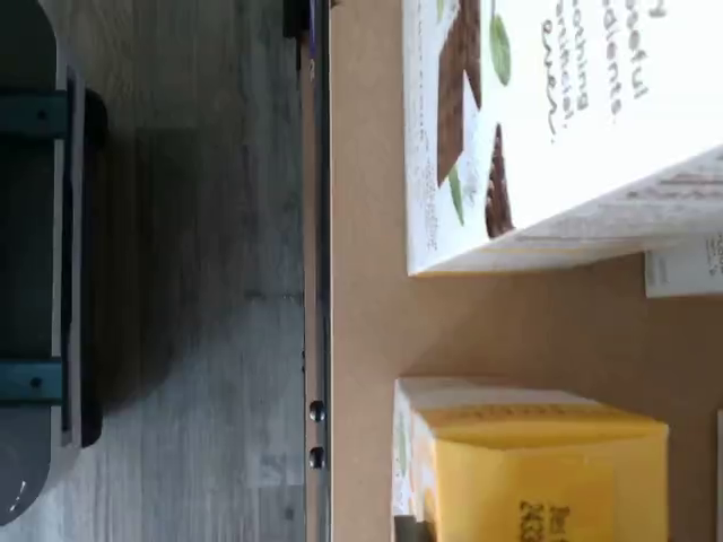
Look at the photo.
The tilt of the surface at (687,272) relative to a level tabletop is 89 degrees.
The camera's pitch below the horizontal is 83 degrees.
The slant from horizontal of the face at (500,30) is 89 degrees.
